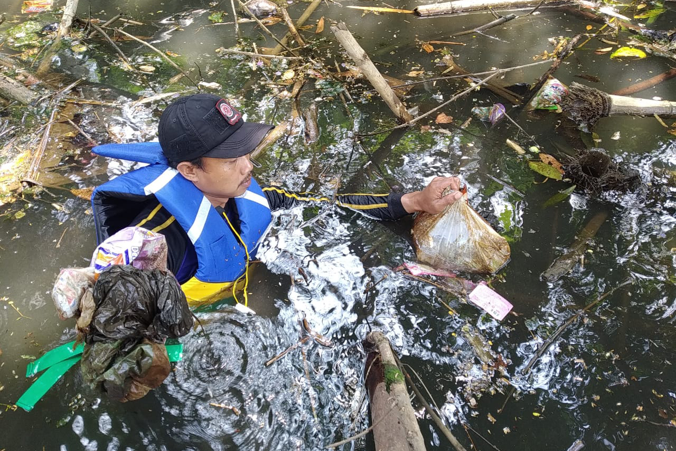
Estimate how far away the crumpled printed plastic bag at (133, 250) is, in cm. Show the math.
Edges: (93, 252), (167, 249)
Real size ≈ 35.4 cm
Apparent size = √((167 − 93)² + (252 − 249)²) = 74 px
Focal length ≈ 390 px
Depth = focal length × real size / apparent size = 390 × 35.4 / 74 = 186.6 cm
